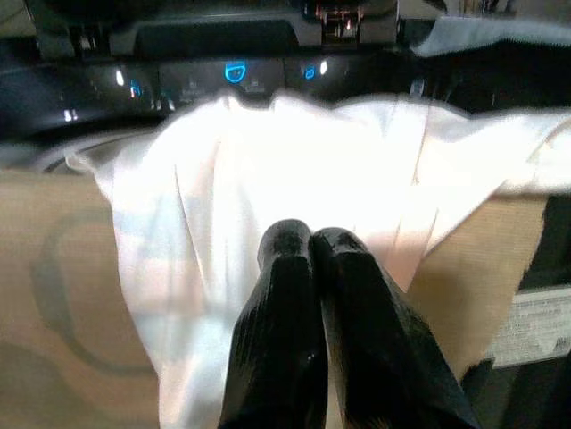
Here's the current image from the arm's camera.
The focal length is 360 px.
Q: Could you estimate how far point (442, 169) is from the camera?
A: 14.5 cm.
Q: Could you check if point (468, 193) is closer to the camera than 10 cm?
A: No.
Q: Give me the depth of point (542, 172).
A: 14.0 cm.
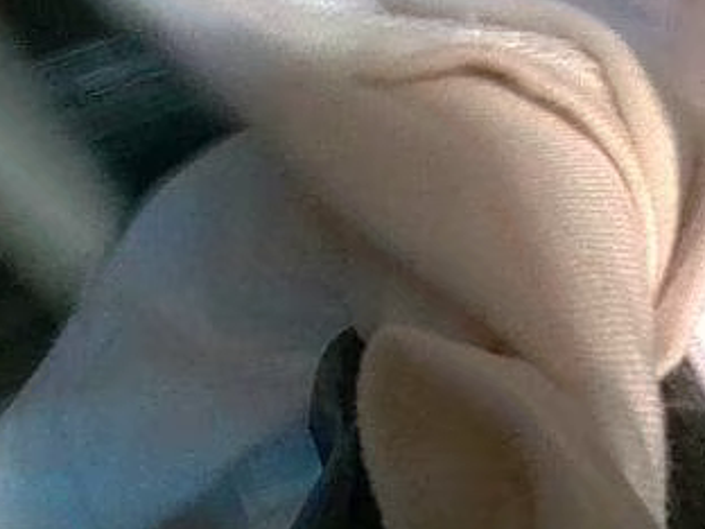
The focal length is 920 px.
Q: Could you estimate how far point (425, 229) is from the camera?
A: 6.7 cm.
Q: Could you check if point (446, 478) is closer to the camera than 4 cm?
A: No.
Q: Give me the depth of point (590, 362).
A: 6.0 cm.
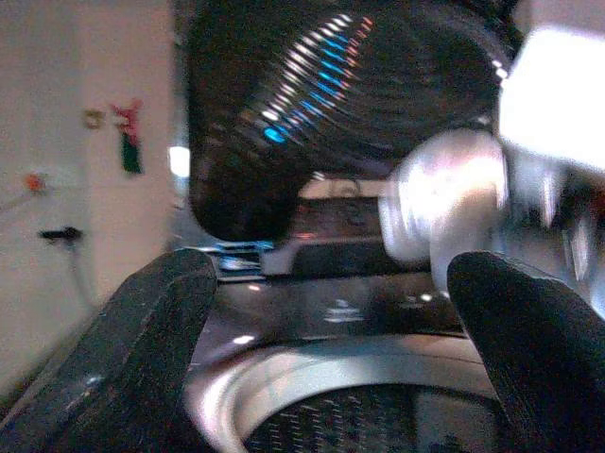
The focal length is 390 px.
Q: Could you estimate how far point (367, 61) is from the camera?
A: 47.1 cm.
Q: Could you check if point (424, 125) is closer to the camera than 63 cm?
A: Yes.
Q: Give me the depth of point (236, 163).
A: 44.1 cm.
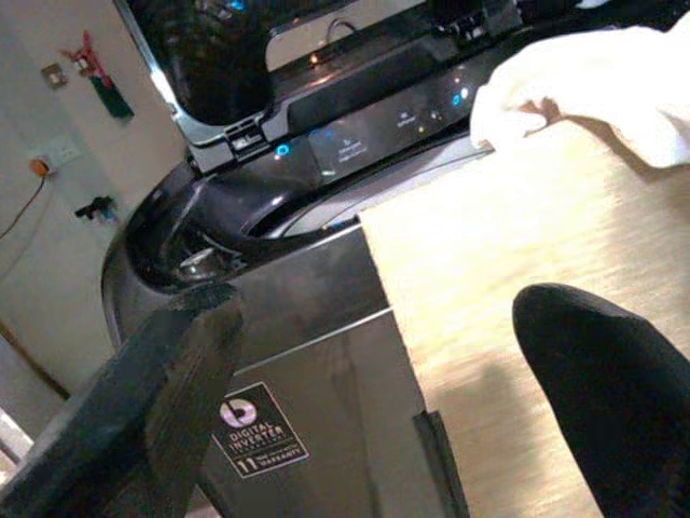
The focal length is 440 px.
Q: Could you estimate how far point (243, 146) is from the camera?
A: 60.3 cm.
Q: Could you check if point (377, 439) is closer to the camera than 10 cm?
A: No.
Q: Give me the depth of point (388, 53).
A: 60.1 cm.
